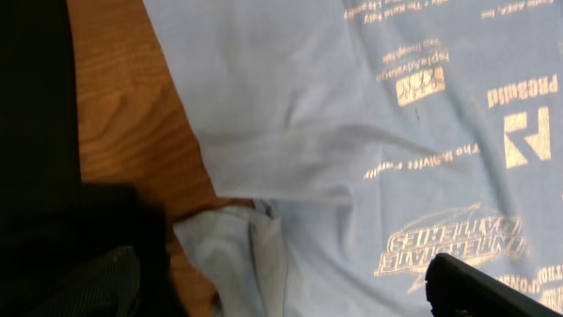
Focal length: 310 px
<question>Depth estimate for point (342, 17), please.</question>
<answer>21.6 cm</answer>
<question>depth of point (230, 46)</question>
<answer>21.6 cm</answer>
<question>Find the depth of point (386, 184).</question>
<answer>23.6 cm</answer>
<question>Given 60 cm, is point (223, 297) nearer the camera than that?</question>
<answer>yes</answer>
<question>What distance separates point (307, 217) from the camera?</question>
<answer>23.7 cm</answer>
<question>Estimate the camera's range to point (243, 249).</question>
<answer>23.8 cm</answer>
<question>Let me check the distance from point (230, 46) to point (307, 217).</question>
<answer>13.9 cm</answer>
